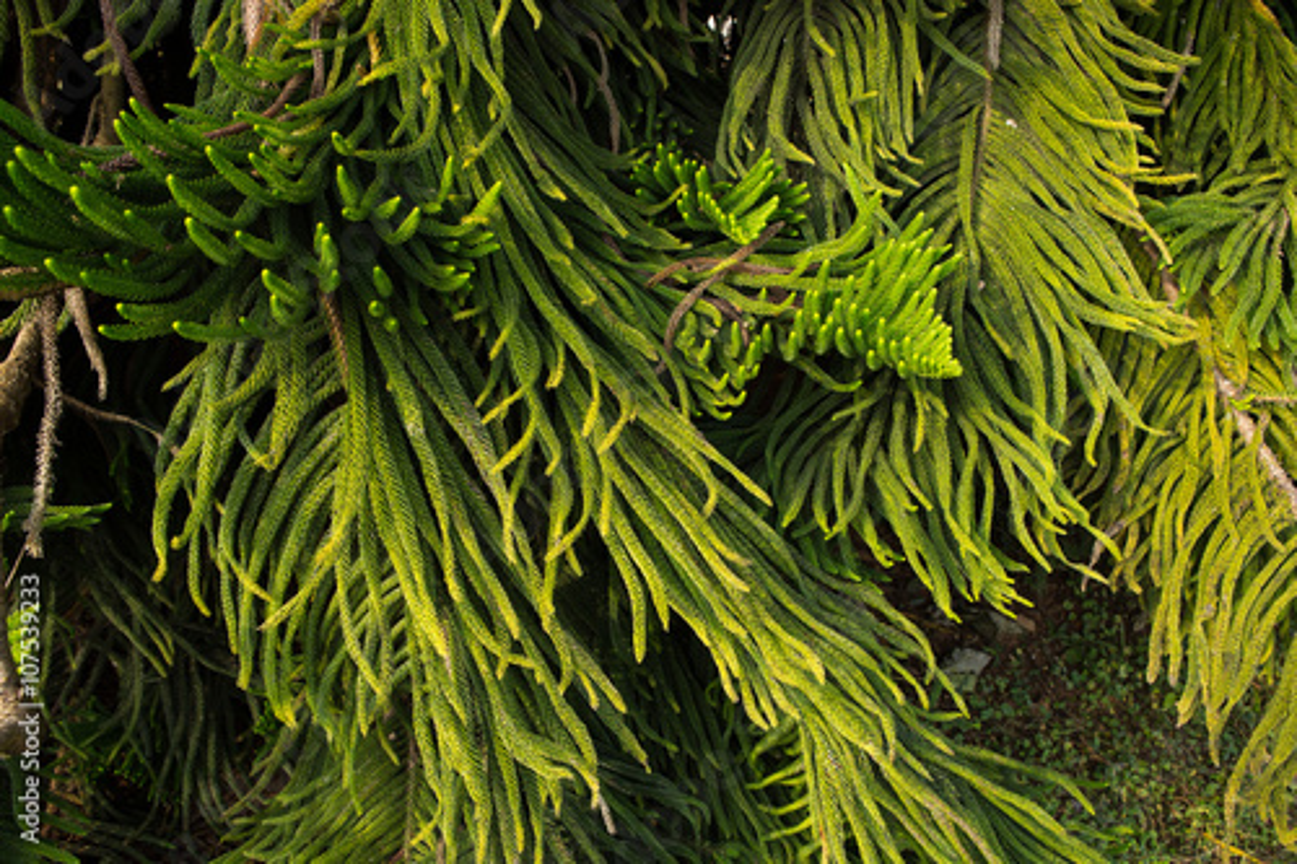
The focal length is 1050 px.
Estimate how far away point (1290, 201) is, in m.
0.881
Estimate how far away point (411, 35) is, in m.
0.679
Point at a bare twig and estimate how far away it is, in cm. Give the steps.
Location: (47, 424)
Edges: (37, 556), (53, 297)
Apparent size = √((53 - 37)² + (556 - 297)²) = 259 px
Real size ≈ 17.0 cm
Depth = focal length · real size / apparent size = 1050 · 17.0 / 259 = 68.9 cm
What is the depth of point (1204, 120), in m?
0.943
